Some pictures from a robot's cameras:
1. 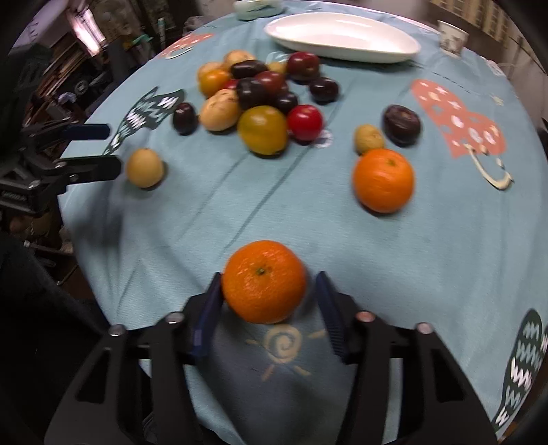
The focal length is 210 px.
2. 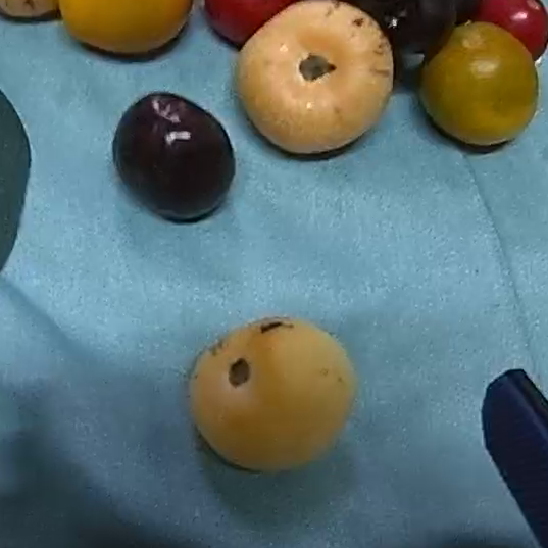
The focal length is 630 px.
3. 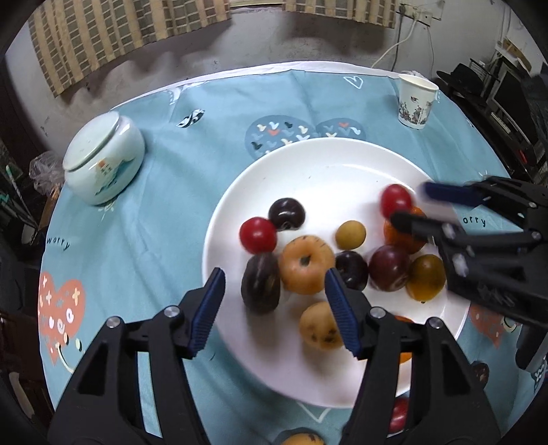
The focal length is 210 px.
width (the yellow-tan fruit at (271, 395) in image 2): 39 mm
